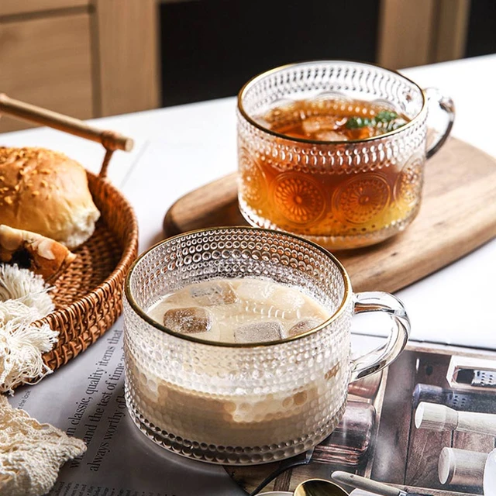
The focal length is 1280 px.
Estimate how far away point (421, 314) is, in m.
0.708
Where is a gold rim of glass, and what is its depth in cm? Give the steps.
Location: (237, 345)
Edge pixels: (124, 292), (350, 287)
Span in pixels = √((350 - 124)² + (292 - 287)²) = 226 px
Physical span ≈ 10.1 cm
Distance = focal length × physical span / span in pixels = 1280 × 10.1 / 226 = 57.2 cm
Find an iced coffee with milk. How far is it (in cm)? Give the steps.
Location: (239, 403)
Edge pixels: (131, 361), (346, 373)
Span in pixels = √((346 - 131)² + (373 - 361)²) = 215 px
Physical span ≈ 9.8 cm
Distance = focal length × physical span / span in pixels = 1280 × 9.8 / 215 = 58.3 cm
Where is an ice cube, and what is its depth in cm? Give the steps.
Location: (187, 320)
Edge pixels: (163, 319), (211, 321)
Span in pixels = √((211 - 163)² + (321 - 319)²) = 48 px
Physical span ≈ 2.2 cm
Distance = focal length × physical span / span in pixels = 1280 × 2.2 / 48 = 58.7 cm
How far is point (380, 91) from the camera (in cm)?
78.9
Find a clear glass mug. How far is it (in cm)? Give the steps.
Location: (247, 373)
Edge pixels: (126, 371), (408, 322)
Span in pixels = √((408 - 126)² + (371 - 322)²) = 286 px
Physical span ≈ 12.8 cm
Distance = focal length × physical span / span in pixels = 1280 × 12.8 / 286 = 57.3 cm
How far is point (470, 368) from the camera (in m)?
0.654
